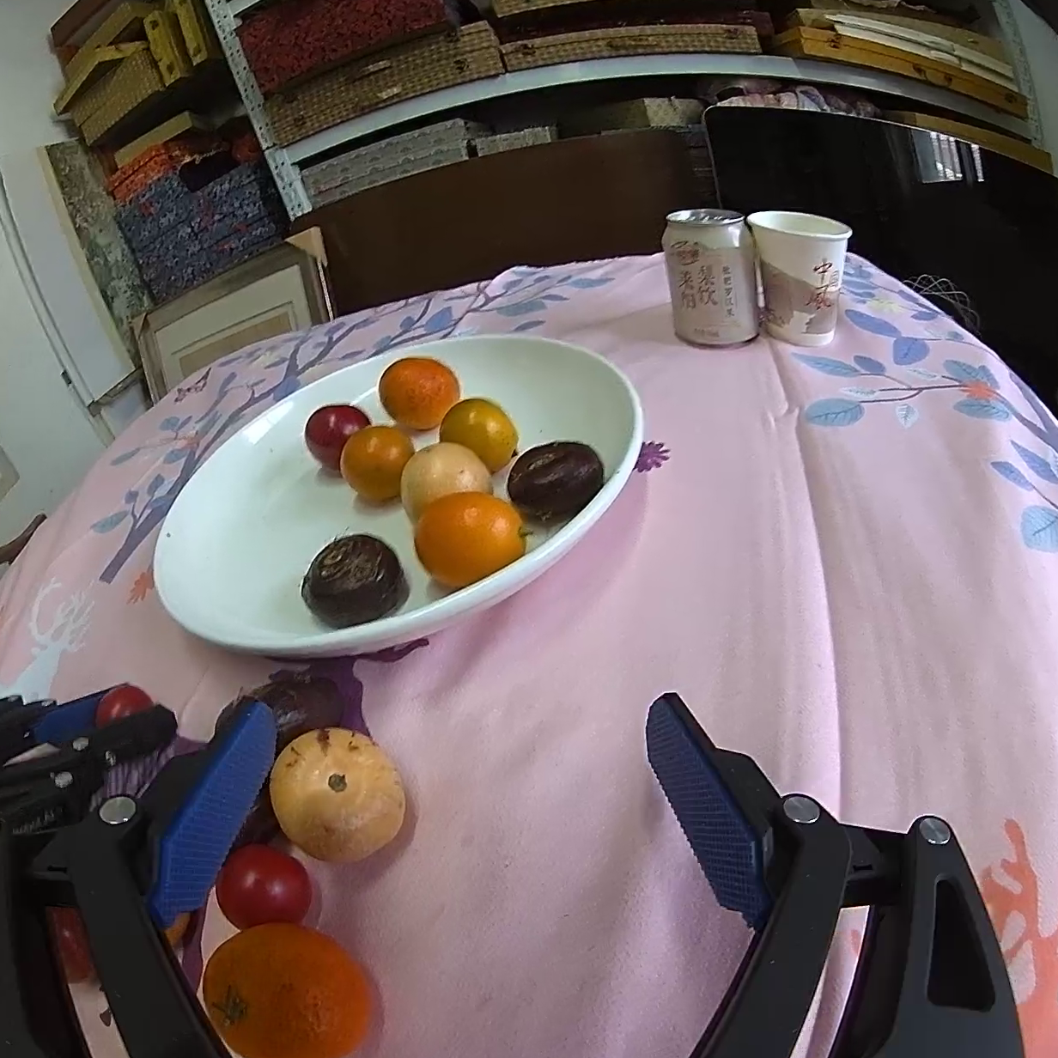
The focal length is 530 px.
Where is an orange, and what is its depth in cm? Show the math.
Position in the image: (471, 537)
Edges: (419, 558), (516, 510)
Apparent span = √((516 − 419)² + (558 − 510)²) = 108 px
True span ≈ 3.9 cm
Depth = focal length × true span ÷ apparent span = 530 × 3.9 ÷ 108 = 19.1 cm
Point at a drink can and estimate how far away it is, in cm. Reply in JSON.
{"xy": [709, 246], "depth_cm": 26.5}
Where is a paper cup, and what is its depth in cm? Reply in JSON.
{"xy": [800, 250], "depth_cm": 23.5}
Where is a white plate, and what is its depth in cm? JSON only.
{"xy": [242, 533], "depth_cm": 28.2}
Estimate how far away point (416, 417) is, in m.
0.291
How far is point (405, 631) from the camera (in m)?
0.164
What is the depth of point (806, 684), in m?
0.141
